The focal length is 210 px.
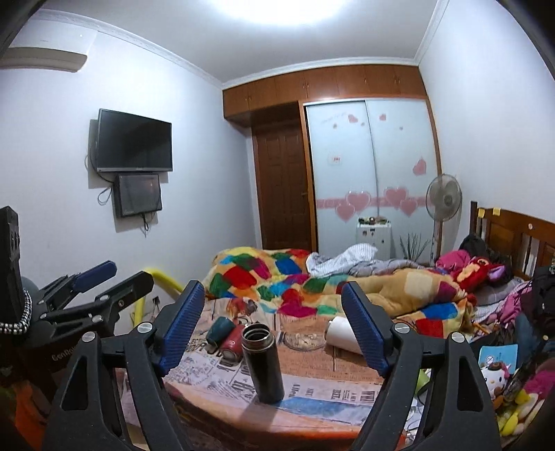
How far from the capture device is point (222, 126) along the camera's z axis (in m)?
2.52

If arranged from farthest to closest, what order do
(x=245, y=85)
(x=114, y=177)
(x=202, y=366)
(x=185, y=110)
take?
(x=245, y=85) → (x=185, y=110) → (x=114, y=177) → (x=202, y=366)

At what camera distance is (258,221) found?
335.3 cm

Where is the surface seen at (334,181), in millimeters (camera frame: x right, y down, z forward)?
(705, -532, 2268)

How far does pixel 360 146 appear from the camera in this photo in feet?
6.83

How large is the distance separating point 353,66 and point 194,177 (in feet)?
7.35

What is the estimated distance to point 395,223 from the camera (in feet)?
6.82

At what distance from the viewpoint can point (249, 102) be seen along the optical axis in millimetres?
2372

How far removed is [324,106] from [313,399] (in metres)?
2.57

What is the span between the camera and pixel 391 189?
80.31 inches

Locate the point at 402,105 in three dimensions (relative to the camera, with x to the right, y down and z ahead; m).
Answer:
(1.477, -1.395, 1.778)

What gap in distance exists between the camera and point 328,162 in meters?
2.25

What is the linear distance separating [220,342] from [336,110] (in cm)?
244.2

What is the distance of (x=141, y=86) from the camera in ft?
4.05

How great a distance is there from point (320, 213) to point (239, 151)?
1.49 meters

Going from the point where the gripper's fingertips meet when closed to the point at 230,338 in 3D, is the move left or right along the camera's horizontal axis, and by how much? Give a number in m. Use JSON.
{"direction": "left", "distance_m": 0.117}

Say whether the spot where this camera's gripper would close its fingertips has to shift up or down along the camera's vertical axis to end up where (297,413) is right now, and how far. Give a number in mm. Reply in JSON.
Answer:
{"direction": "down", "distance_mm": 349}

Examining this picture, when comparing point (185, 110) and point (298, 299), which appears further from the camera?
point (185, 110)

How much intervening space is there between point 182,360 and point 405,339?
0.64 metres

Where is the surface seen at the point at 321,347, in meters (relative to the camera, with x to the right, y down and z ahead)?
(0.139, 0.330, 0.523)

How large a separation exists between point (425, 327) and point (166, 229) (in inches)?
72.55

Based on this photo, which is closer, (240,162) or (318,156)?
(318,156)

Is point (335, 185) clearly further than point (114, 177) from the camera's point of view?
Yes

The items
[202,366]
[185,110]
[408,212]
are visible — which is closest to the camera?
[202,366]

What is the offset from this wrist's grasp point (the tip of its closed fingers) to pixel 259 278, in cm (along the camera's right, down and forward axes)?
(-6.6, 22.5, 101.3)

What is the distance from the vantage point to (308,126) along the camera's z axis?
2240mm

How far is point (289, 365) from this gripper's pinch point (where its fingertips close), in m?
0.47
